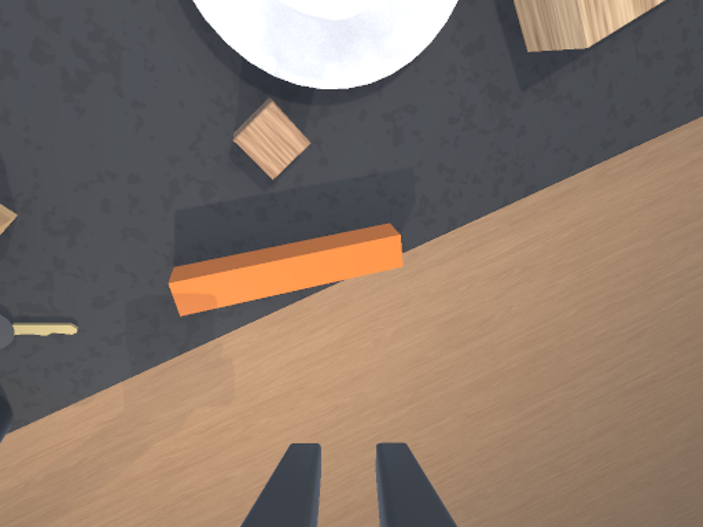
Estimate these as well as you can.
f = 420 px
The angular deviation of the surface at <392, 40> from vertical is 62 degrees.
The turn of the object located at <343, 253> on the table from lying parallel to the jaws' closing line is 7 degrees.
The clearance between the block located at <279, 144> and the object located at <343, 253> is 48 millimetres.
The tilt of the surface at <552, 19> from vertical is 0 degrees.
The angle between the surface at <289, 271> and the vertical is 90 degrees.
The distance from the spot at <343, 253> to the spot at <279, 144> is 74 millimetres.
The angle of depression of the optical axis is 62 degrees.
